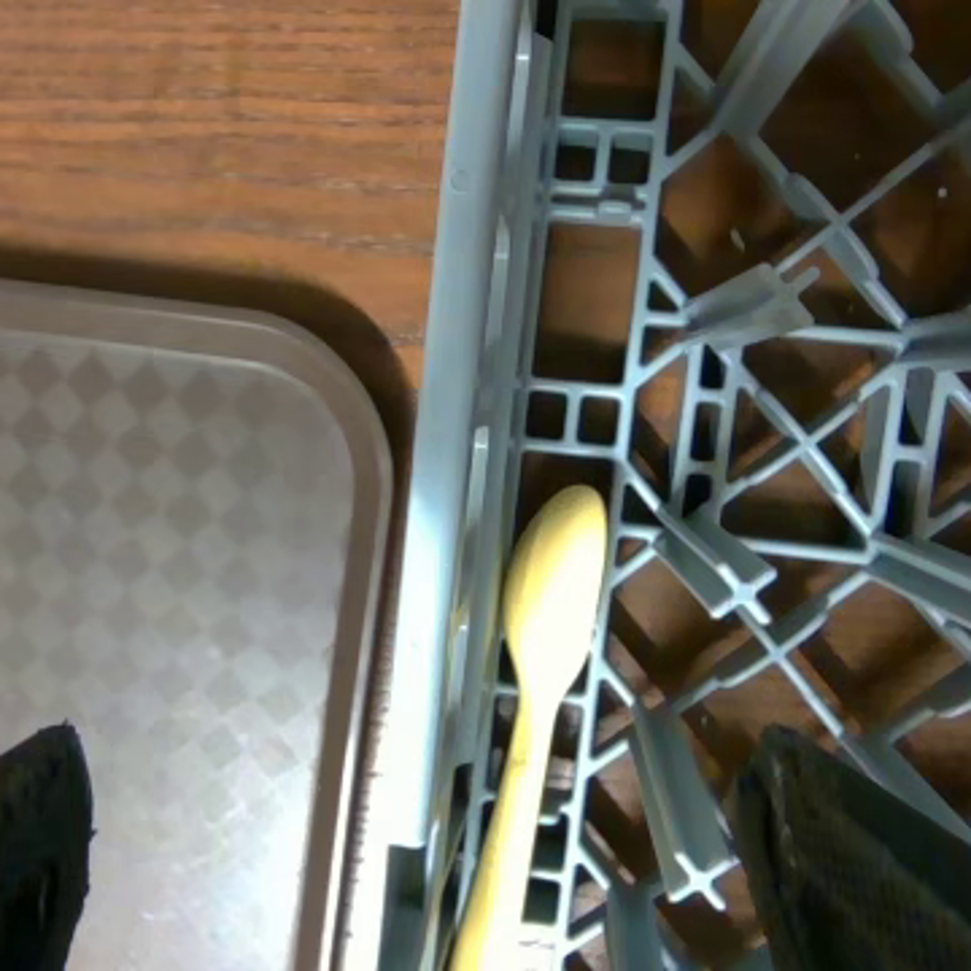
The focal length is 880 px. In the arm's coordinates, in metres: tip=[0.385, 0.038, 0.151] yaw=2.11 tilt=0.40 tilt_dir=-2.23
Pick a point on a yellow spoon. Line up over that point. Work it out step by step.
Yellow spoon: pixel (554, 583)
Where the gripper would land: (457, 658)
Offset right in the image ≈ 0.018 m
Offset up in the image ≈ 0.002 m
Image right, in the arm's axes = (cos(yaw), sin(yaw)) = (cos(2.11), sin(2.11)) = (-0.513, 0.858)
Image up, in the arm's axes = (-sin(yaw), cos(yaw)) = (-0.858, -0.513)
Move = offset right · image right + offset up · image up = 0.018 · (-0.513, 0.858) + 0.002 · (-0.858, -0.513) = (-0.011, 0.014) m
Goal = tip + move = (0.385, 0.038) + (-0.011, 0.014) = (0.374, 0.052) m
Distance to move = √((-0.011)² + 0.014²) = 0.018 m
Lined up before moving (within 0.02 m)? 0.018 < 0.02, so yes
